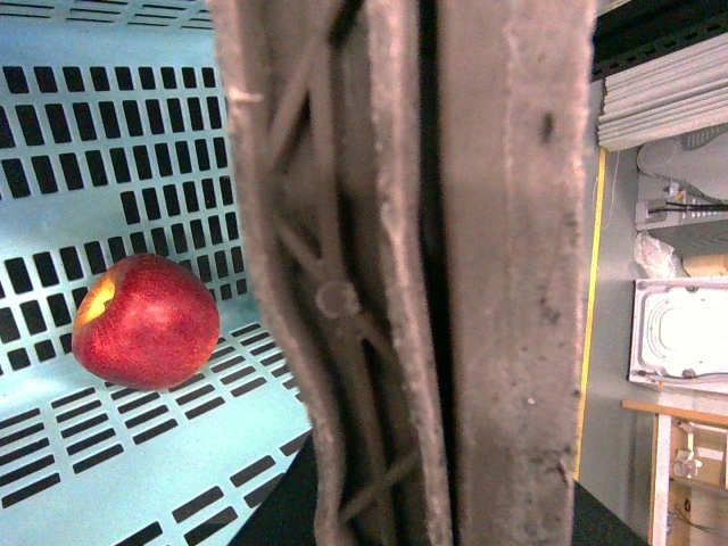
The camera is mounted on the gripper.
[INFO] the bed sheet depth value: Can't see any bed sheet.
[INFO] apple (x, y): (146, 322)
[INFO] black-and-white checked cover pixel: Not in view.
